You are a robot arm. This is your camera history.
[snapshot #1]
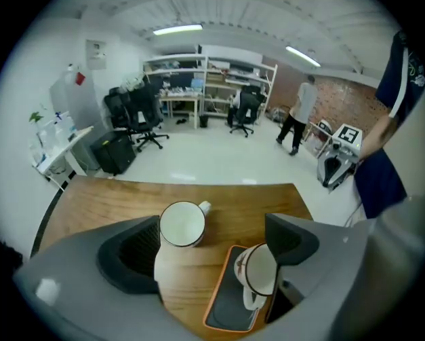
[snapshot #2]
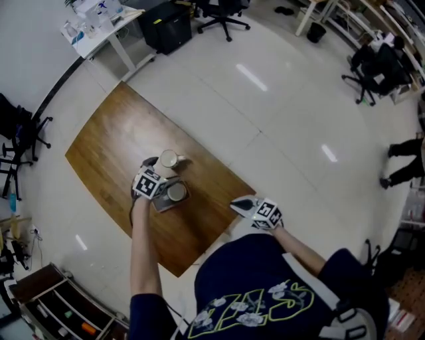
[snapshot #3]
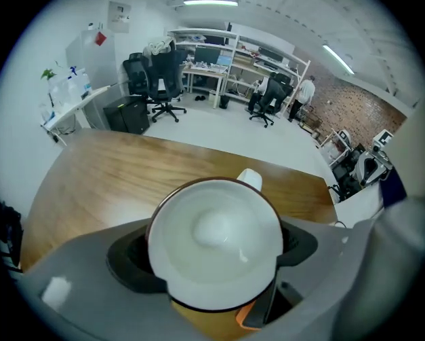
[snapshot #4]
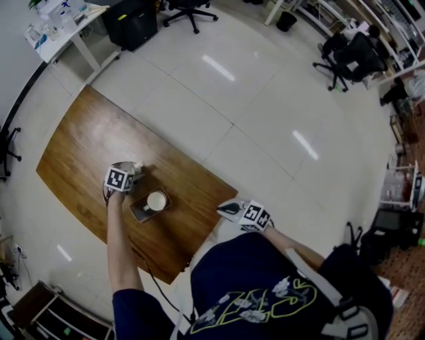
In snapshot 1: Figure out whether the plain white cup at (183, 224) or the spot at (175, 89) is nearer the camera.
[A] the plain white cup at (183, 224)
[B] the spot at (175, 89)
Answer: [A] the plain white cup at (183, 224)
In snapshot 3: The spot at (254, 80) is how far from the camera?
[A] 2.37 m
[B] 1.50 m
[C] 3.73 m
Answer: [A] 2.37 m
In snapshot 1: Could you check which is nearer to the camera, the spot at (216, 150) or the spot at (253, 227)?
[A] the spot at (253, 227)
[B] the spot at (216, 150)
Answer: [A] the spot at (253, 227)
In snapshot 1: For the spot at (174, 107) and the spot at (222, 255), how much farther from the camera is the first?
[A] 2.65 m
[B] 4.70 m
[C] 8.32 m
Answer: [A] 2.65 m
